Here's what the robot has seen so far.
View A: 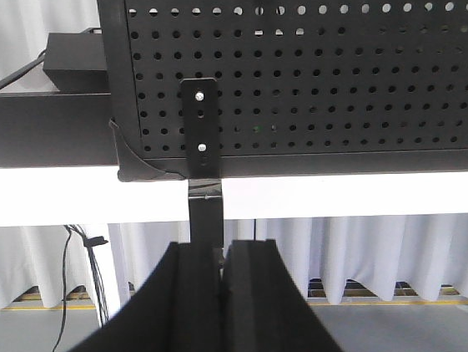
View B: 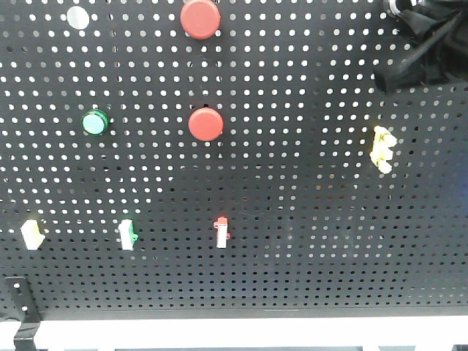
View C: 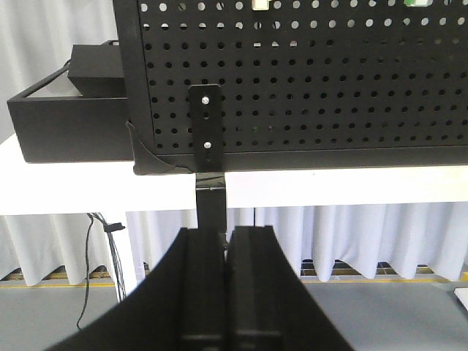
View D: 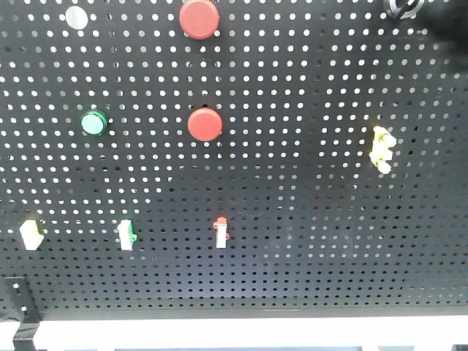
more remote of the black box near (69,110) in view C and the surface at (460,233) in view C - The surface at (460,233) in view C.
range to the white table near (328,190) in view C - 36.2 cm.
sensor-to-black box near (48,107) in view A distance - 37.0 cm.
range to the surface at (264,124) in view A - 35.3 cm.
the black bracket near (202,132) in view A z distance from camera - 35.0 cm.
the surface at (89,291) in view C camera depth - 132.1 cm.
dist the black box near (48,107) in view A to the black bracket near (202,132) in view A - 14.6 cm.
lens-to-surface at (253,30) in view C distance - 31.2 cm.
